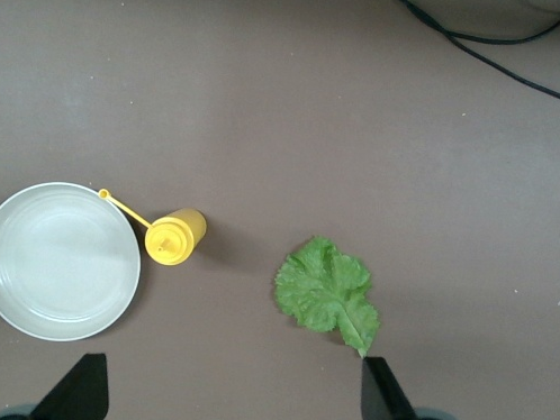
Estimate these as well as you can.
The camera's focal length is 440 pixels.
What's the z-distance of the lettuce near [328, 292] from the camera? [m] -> 0.568 metres
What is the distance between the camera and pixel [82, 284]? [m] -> 0.551 metres
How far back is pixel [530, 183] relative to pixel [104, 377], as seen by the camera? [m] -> 0.445 metres
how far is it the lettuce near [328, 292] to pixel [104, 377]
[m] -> 0.442 metres
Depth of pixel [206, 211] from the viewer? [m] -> 0.562 metres
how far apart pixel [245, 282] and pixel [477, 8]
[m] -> 0.469 metres
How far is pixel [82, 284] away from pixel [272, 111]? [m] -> 0.331 metres
